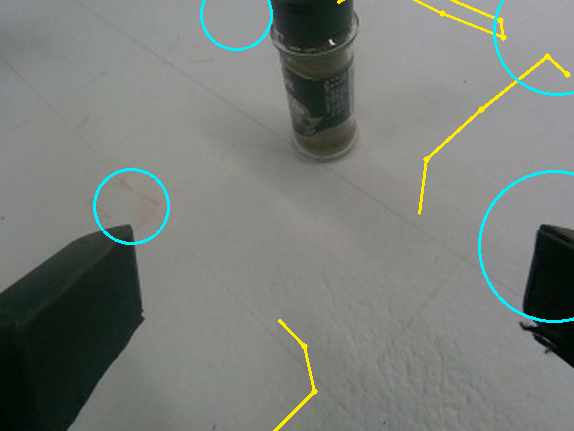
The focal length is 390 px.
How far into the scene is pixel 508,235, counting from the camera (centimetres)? I'd estimate 19.3 cm.
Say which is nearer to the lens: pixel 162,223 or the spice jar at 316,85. the spice jar at 316,85
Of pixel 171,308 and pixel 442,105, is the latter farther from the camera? yes
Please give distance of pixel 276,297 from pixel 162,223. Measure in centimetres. Looks like 8.5 cm.
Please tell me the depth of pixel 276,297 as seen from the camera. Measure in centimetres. Estimated at 19.4 cm.
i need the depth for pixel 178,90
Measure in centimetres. The depth is 29.7 cm.
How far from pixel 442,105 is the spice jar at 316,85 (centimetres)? Around 10.4 cm.
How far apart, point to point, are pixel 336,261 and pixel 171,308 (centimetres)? It's about 8.8 cm.
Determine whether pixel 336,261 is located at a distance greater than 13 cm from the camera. yes
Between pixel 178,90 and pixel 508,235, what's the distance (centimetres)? Somewhere around 24.4 cm.
